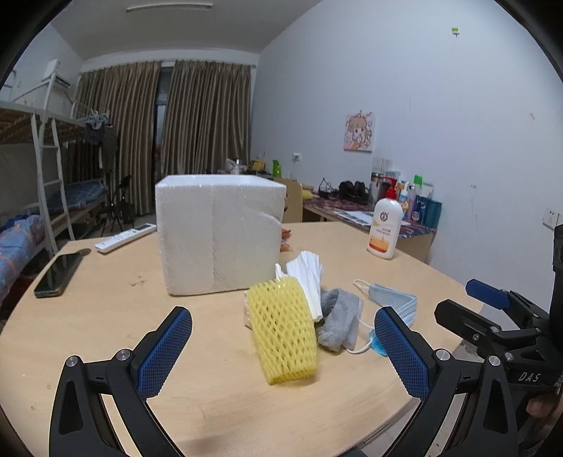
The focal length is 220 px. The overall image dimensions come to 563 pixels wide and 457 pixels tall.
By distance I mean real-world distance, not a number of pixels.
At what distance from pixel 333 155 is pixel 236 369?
5.847 feet

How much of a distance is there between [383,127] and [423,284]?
1221mm

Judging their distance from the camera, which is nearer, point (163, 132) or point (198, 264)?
point (198, 264)

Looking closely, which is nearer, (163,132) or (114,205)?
(114,205)

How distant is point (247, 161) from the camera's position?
139.40 inches

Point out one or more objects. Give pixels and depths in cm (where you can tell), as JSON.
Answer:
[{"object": "grey sock", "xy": [340, 316], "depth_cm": 23.5}, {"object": "phone", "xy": [58, 269]}, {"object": "blue face mask", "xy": [392, 299], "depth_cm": 29.1}, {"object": "round wooden table", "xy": [116, 309], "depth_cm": 23.1}, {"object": "white foam box", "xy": [218, 232], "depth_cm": 27.6}, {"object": "lotion pump bottle", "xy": [385, 227], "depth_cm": 47.7}]

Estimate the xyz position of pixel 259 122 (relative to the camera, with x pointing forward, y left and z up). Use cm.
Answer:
(303.0, 36.7, 192.4)

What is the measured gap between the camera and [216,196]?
25.8cm

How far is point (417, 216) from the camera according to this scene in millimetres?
992

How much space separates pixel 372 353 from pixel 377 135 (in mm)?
1434

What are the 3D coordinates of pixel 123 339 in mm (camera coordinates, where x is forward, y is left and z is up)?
(188, 191, -114)

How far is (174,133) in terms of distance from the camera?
2.849 m

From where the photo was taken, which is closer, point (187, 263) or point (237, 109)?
point (187, 263)

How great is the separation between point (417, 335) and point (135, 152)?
3.872 meters

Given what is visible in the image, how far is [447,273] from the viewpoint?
0.911m

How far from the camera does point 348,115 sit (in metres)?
1.423

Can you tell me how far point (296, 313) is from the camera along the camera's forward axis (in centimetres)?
20.8

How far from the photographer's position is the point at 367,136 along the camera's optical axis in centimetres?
131.5
